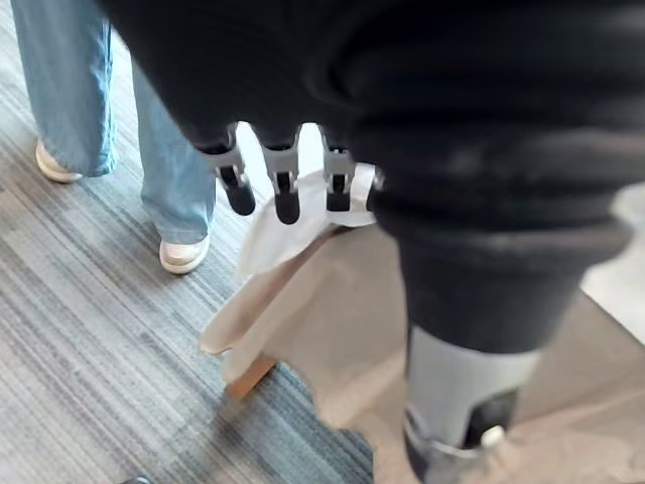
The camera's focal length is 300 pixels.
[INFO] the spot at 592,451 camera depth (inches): 7.7
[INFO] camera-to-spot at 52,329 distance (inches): 19.2
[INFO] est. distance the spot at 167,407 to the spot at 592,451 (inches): 21.4
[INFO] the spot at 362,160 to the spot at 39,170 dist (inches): 32.5
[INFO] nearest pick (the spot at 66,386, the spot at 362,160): spot at 362,160
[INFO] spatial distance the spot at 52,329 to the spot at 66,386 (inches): 3.8
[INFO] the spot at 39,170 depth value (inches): 24.2
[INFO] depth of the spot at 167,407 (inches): 19.5
